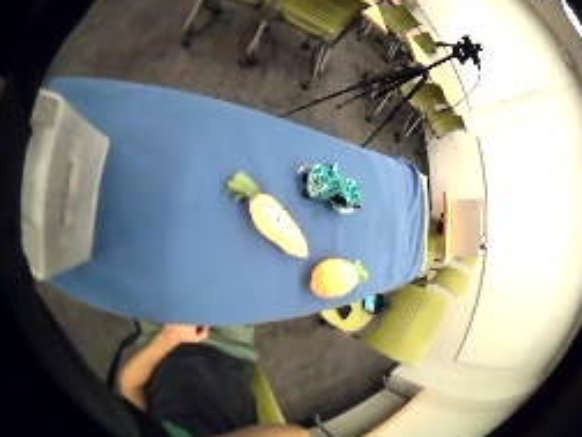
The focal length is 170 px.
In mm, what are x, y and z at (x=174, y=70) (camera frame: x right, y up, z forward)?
(-819, 981, 776)

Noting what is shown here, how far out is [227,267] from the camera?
0.326m

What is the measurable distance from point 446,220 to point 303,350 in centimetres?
161.0

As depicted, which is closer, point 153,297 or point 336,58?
point 153,297

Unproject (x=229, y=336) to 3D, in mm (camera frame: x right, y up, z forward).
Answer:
(-209, -408, 518)

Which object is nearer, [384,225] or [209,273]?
[209,273]

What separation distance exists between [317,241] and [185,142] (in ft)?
1.174

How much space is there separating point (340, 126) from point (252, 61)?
3.113 feet

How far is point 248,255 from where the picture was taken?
344mm

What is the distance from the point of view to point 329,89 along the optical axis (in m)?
1.372

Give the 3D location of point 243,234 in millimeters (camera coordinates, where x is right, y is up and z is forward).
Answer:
(-93, -33, 339)

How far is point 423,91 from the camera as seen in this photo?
3.618ft

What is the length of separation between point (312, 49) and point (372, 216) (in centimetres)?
187.0

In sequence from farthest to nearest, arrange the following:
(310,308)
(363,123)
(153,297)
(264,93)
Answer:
1. (363,123)
2. (264,93)
3. (310,308)
4. (153,297)

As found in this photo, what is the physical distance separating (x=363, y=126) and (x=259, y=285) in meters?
1.841

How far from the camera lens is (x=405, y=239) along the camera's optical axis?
1.977ft

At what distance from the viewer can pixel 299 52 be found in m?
1.206

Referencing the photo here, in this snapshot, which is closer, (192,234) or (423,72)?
(192,234)

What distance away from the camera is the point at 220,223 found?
31.9 centimetres

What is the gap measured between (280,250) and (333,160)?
0.270 m

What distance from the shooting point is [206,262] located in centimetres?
30.8

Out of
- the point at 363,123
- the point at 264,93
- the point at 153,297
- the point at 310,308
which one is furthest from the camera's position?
the point at 363,123

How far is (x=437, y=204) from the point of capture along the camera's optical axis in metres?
2.232
